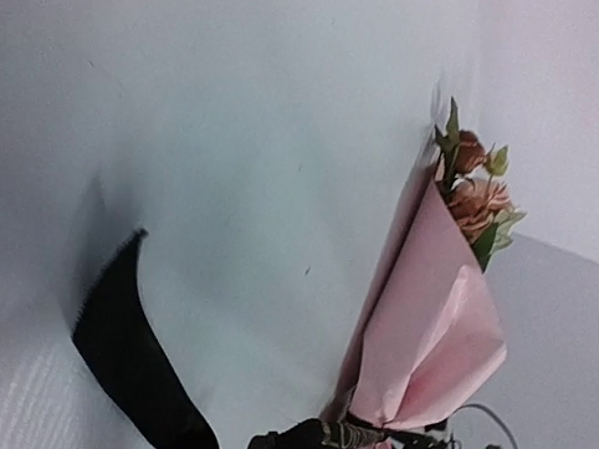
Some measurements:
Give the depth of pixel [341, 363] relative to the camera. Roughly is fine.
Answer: The distance between the lens and pixel [341, 363] is 34 cm.
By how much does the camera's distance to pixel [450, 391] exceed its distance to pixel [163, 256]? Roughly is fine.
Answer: The distance from the camera to pixel [450, 391] minus the distance to pixel [163, 256] comes out to 21 cm.
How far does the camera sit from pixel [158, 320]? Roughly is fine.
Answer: The distance between the lens and pixel [158, 320] is 13 cm.
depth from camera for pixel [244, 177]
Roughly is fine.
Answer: Looking through the camera, pixel [244, 177] is about 15 cm away.
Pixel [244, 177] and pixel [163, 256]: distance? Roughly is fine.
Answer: The distance of pixel [244, 177] from pixel [163, 256] is about 4 cm.
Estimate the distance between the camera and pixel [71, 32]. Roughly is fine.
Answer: The estimated depth of pixel [71, 32] from the camera is 8 cm.
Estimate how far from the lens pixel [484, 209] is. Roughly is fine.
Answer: Pixel [484, 209] sits 38 cm from the camera.
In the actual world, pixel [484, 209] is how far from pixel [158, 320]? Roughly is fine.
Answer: The 3D distance between pixel [484, 209] and pixel [158, 320] comes to 34 cm.
